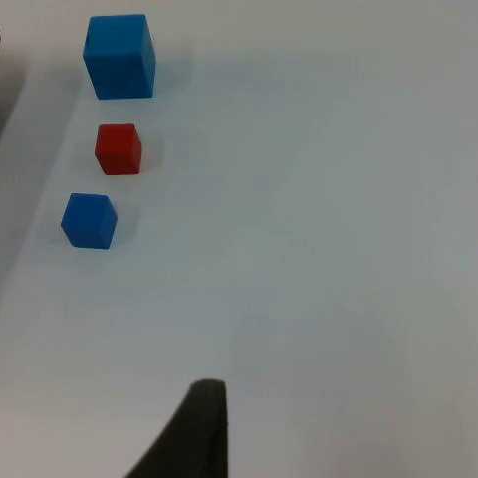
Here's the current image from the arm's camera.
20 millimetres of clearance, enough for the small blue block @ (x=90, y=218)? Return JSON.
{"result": false}
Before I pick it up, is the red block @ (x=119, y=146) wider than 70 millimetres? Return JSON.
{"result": false}
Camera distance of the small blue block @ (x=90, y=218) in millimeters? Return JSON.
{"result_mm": 444}
